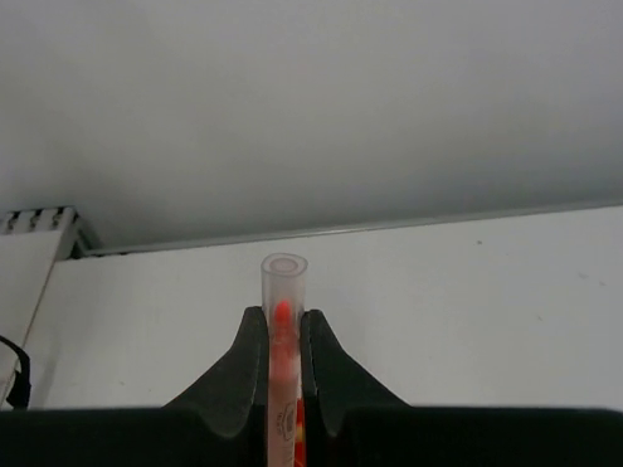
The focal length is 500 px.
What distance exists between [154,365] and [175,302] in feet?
0.237

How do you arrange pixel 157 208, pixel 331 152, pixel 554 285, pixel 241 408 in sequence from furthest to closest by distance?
pixel 157 208
pixel 331 152
pixel 554 285
pixel 241 408

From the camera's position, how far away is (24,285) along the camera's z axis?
53.6cm

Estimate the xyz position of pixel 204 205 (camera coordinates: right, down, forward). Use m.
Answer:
(-0.141, -0.036, 0.651)

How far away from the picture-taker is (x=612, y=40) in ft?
1.718

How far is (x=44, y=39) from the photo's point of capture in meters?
0.483

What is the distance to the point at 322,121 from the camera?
571 mm

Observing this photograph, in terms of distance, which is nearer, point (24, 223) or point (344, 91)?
point (344, 91)

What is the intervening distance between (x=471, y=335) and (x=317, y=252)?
0.179 metres

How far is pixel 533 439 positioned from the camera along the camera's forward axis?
33mm

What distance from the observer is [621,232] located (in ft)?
1.743

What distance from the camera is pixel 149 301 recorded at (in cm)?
51.4

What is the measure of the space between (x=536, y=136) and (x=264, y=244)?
0.351 metres

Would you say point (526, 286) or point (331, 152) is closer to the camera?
point (526, 286)

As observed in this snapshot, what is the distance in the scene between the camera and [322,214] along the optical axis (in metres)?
0.673

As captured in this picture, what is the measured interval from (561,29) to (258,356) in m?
0.537

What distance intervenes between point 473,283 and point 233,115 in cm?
31.6

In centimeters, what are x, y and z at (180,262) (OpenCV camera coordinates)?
(-14.6, 3.2, 54.7)

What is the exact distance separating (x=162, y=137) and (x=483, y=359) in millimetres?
417

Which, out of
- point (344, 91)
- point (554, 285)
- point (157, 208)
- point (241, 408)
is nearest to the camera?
point (241, 408)

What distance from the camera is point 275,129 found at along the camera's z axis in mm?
574

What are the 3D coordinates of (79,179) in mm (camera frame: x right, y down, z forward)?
(-289, -68, 610)

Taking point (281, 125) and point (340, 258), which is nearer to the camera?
point (340, 258)
